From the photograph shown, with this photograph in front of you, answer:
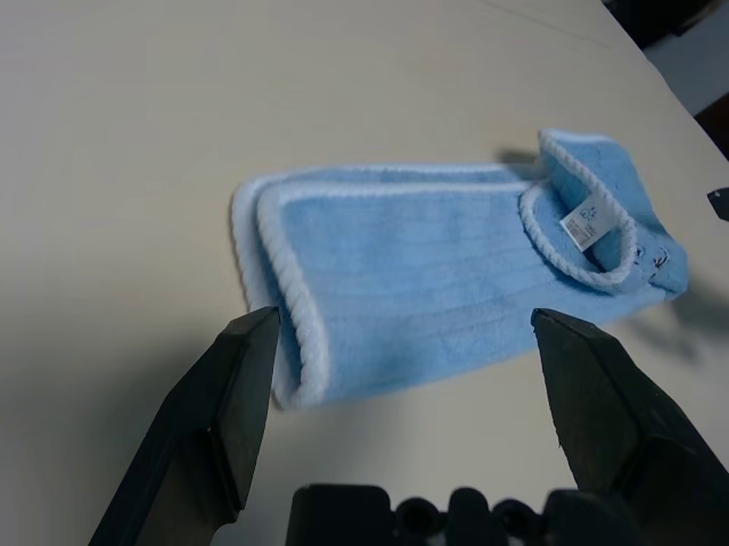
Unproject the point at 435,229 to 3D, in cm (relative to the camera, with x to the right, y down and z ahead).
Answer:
(3.5, -2.4, 21.7)

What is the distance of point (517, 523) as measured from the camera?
6.2cm

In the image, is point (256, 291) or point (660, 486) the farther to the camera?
point (256, 291)

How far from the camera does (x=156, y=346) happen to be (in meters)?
0.155

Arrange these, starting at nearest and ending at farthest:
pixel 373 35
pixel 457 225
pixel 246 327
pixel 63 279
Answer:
1. pixel 246 327
2. pixel 63 279
3. pixel 457 225
4. pixel 373 35

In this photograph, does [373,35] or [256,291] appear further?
[373,35]

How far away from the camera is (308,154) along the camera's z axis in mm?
233

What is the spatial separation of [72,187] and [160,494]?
0.479ft

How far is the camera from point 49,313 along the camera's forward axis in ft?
0.482

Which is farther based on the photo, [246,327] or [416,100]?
[416,100]

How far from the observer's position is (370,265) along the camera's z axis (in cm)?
19.4

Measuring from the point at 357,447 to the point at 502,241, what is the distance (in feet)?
0.433

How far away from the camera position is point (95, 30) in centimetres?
20.5

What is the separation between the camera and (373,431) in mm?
181

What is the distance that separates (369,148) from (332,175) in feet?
0.183

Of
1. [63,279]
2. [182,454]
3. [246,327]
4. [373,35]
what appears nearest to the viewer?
[182,454]

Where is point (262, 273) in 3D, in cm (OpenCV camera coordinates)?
(-3.9, -0.2, 17.5)

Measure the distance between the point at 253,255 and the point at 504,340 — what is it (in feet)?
0.393

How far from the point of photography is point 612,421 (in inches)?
3.16

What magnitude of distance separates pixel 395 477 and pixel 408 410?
2.8cm

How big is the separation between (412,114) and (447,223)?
0.363 feet

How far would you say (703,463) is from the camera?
0.066 metres

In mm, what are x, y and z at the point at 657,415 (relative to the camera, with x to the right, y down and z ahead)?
(49, 23, 74)
